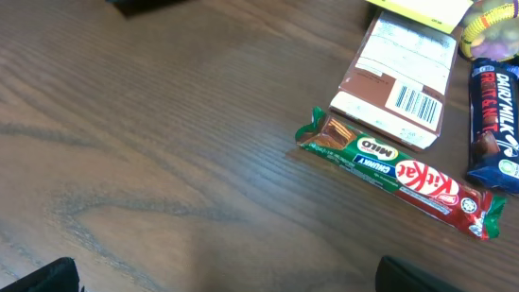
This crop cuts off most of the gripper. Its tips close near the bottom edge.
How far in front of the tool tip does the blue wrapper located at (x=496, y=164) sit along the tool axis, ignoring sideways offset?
122 millimetres
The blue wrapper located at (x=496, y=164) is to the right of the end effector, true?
yes
